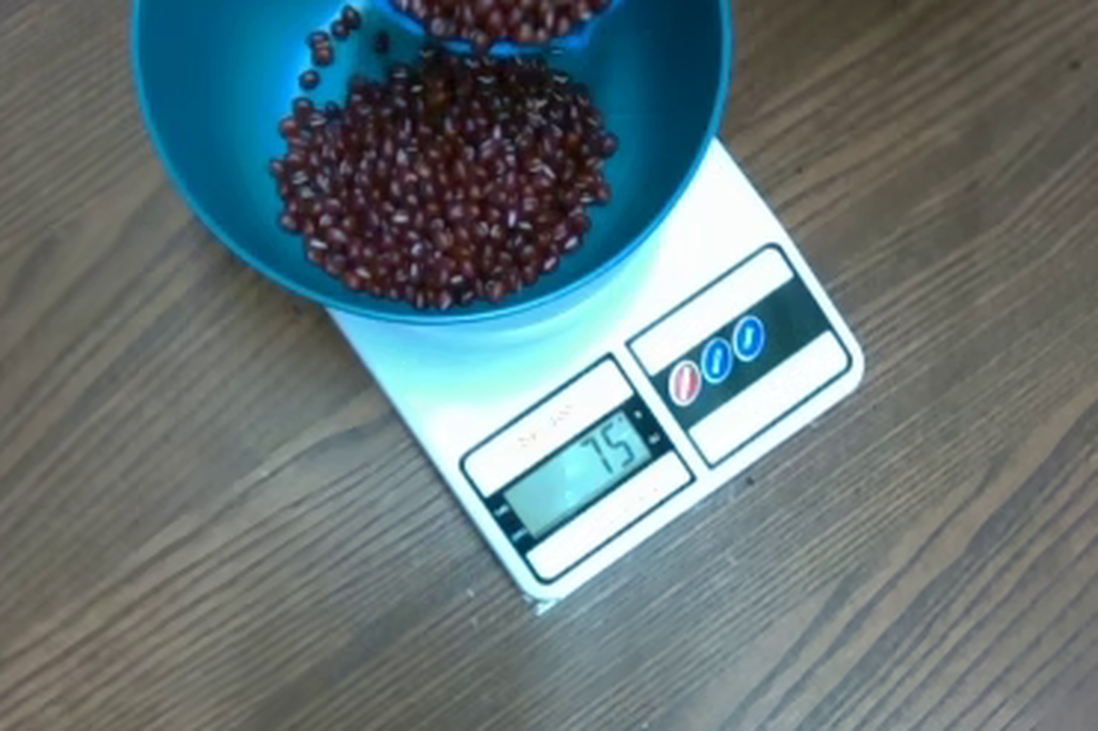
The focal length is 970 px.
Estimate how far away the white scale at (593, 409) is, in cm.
35.6
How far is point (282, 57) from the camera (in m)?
0.33
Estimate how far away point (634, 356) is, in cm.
34.7
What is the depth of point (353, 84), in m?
0.33
